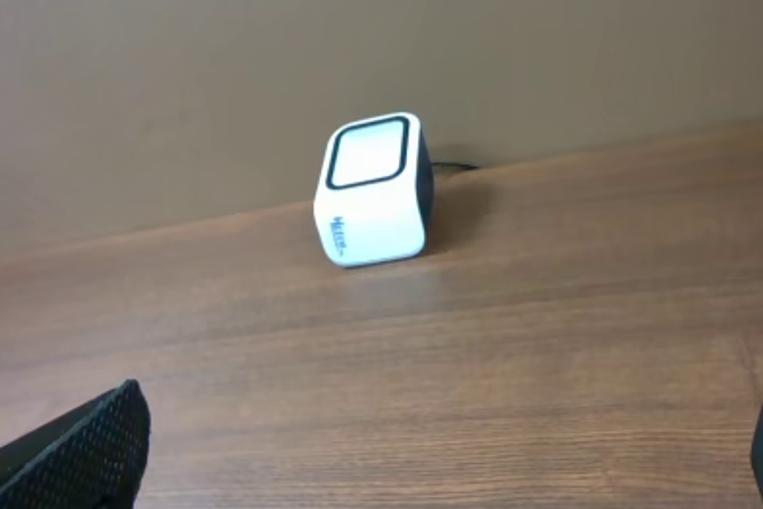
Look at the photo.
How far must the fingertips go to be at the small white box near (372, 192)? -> 41.6 centimeters
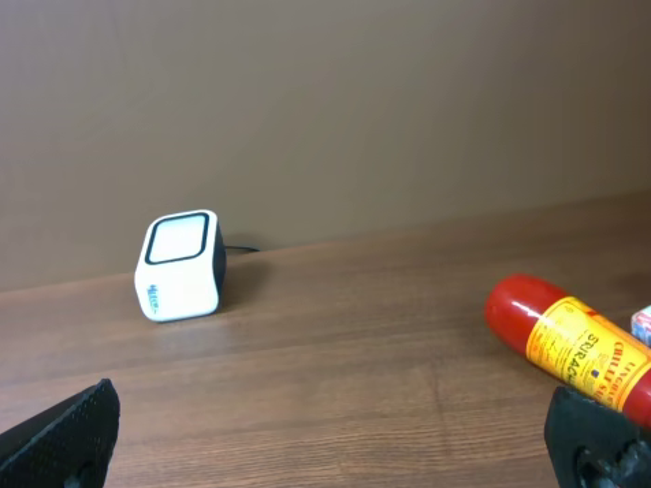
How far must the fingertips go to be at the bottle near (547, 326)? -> 27.8 centimeters
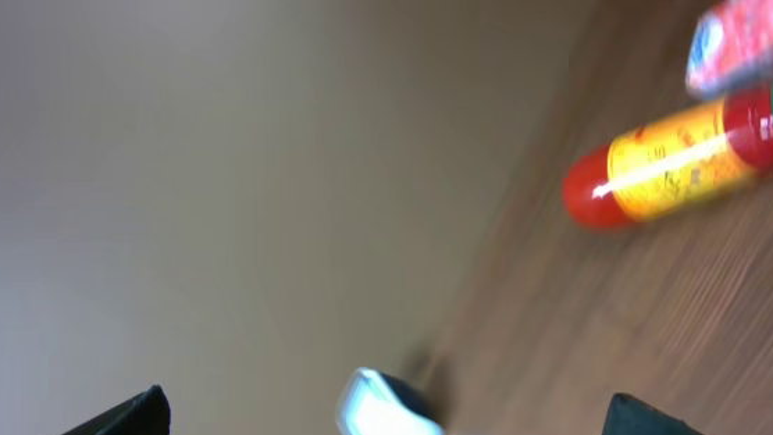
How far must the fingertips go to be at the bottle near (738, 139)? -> 25.3 centimeters
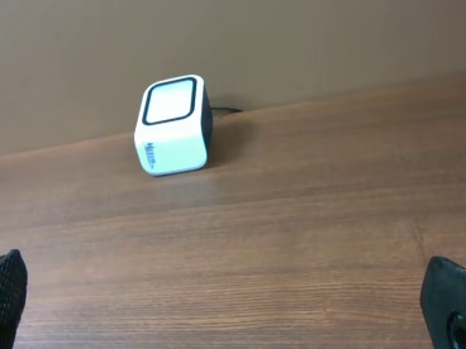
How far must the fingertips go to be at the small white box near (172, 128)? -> 41.5 centimeters
